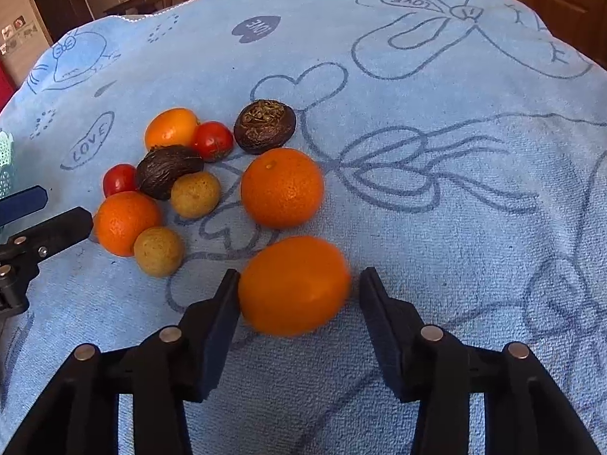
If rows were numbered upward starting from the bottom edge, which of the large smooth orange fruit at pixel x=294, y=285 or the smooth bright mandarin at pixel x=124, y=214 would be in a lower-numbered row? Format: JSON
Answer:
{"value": "the large smooth orange fruit"}
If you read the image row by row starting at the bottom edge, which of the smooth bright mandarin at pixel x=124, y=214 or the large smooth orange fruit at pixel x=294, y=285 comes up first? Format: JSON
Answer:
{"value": "the large smooth orange fruit"}
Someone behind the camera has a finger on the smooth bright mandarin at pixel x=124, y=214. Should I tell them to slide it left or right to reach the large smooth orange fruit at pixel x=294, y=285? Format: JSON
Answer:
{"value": "right"}
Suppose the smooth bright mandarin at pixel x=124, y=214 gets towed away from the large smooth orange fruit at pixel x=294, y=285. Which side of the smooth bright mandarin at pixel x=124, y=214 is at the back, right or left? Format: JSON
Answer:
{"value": "right"}
